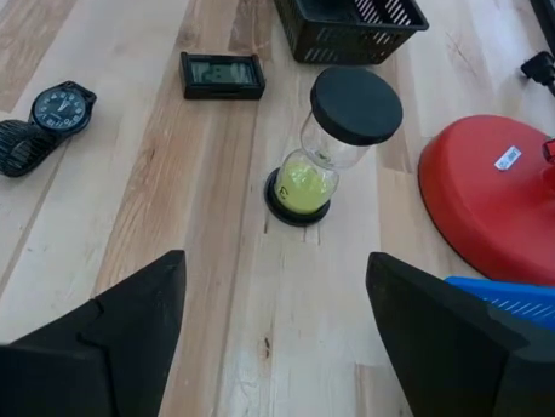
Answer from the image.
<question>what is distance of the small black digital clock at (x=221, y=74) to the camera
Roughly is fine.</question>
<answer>30 cm.</answer>
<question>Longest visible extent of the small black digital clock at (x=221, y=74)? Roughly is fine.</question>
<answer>6 cm.</answer>
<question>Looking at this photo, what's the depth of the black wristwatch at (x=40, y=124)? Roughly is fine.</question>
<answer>25 cm.</answer>
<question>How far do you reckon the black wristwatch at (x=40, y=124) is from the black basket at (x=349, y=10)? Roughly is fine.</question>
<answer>32 cm.</answer>
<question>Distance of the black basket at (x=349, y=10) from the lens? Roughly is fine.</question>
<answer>40 cm.</answer>
